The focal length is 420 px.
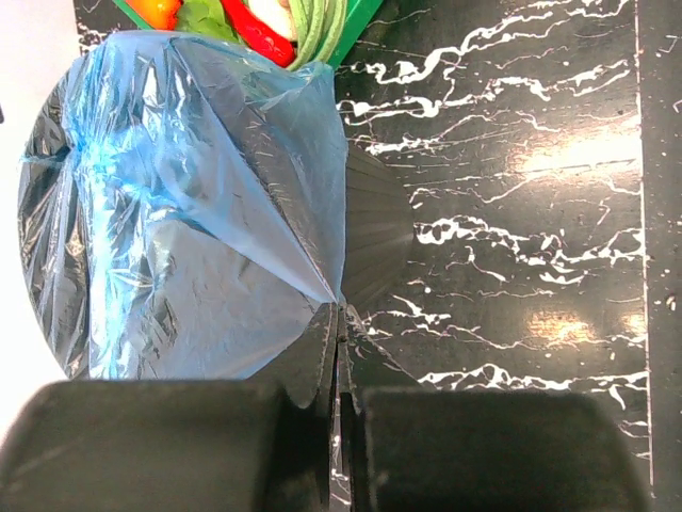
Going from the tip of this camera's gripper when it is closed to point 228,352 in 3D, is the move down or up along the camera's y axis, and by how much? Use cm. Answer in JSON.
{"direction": "down", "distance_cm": 3.0}

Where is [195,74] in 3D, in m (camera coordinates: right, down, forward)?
(-0.072, -0.091, 0.201)

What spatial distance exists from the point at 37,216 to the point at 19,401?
408mm

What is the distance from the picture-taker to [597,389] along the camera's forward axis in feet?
1.286

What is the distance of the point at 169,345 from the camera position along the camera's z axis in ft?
0.747

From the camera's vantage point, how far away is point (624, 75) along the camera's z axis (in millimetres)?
356

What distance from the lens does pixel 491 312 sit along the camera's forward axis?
42.4 centimetres

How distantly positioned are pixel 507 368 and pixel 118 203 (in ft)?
1.247

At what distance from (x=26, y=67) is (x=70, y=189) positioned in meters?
0.471

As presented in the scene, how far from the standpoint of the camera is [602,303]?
0.382 m

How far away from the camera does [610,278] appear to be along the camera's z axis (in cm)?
37.8

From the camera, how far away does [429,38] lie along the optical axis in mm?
418

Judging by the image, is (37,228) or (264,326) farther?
(37,228)

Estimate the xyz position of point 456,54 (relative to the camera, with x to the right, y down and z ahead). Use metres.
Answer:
(0.113, -0.204, 0.410)

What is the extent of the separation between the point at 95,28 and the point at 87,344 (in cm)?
56.6

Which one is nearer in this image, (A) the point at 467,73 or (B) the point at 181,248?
(B) the point at 181,248

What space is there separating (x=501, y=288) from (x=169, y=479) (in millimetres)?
425

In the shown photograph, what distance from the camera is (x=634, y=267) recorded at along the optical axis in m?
0.369

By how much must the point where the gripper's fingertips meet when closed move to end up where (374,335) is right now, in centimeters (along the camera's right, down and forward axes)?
(3.9, 6.8, 33.2)

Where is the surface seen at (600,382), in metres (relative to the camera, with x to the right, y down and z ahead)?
(0.245, 0.116, 0.391)

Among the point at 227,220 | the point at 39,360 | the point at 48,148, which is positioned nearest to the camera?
the point at 227,220

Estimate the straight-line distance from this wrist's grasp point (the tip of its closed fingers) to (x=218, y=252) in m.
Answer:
0.091

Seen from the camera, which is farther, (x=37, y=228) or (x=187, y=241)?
(x=37, y=228)

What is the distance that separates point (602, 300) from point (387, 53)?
0.326 metres

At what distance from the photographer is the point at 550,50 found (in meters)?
0.376

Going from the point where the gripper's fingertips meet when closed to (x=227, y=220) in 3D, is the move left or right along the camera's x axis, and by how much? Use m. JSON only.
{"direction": "left", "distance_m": 0.055}

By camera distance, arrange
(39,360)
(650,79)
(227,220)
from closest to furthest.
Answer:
(227,220)
(650,79)
(39,360)
